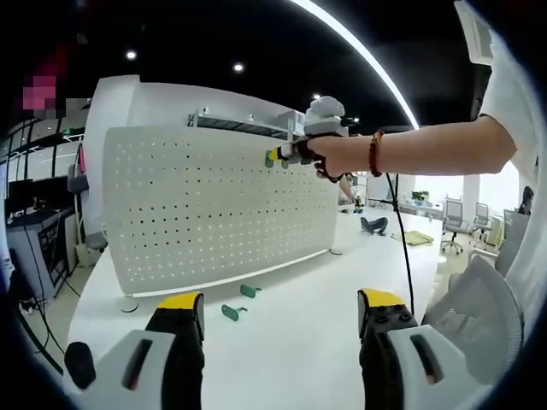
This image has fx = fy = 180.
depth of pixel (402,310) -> 6.7 centimeters
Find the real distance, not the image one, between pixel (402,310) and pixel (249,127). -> 287.5 centimeters
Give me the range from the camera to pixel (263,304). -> 35.5 centimeters
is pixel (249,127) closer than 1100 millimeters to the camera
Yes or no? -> No
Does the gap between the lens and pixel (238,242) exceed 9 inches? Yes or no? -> Yes
